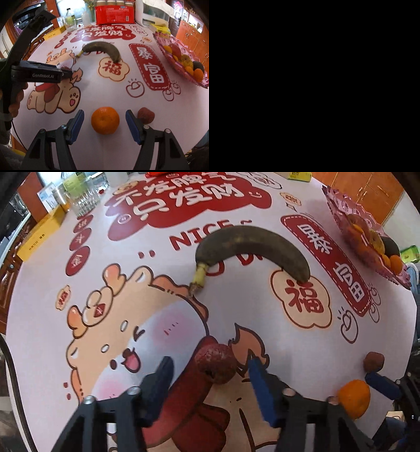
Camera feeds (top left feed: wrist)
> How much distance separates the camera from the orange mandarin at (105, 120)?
10.7cm.
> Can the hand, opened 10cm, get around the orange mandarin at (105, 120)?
Yep.
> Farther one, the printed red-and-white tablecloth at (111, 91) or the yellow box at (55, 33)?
The yellow box.
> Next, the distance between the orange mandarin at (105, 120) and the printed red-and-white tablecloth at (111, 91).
7.4cm.
